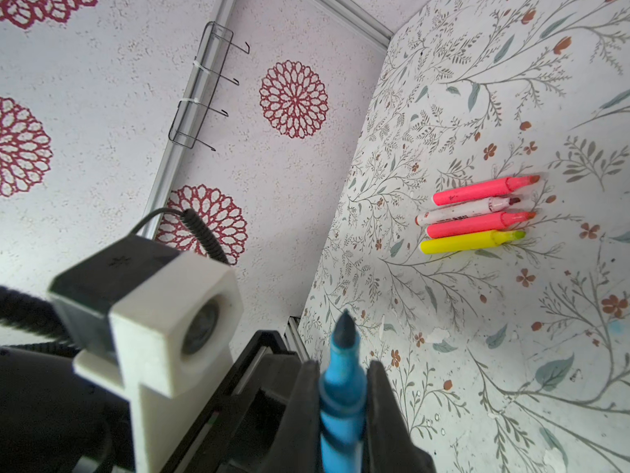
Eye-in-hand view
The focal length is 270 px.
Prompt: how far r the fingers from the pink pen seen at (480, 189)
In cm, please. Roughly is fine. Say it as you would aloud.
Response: Twenty-five centimetres.

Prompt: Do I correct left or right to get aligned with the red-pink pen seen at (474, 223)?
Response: Right.

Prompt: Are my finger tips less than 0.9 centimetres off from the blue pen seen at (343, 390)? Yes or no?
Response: No.

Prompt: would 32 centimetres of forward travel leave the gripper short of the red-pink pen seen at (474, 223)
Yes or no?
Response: No.

